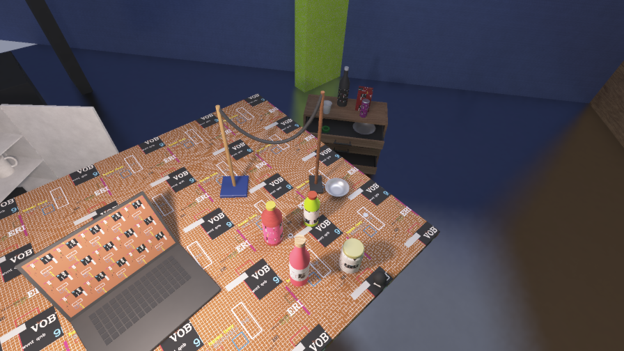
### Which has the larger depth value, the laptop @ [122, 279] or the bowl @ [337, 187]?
the bowl

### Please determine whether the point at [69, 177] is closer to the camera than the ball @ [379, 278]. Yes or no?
no

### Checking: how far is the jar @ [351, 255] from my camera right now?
~95.7 cm

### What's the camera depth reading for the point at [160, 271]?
~100.3 cm

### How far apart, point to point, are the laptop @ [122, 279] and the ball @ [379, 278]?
~78.7 cm

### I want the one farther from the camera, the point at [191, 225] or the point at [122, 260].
the point at [191, 225]

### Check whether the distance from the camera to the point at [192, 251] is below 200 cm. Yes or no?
yes

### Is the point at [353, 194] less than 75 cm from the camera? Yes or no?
no

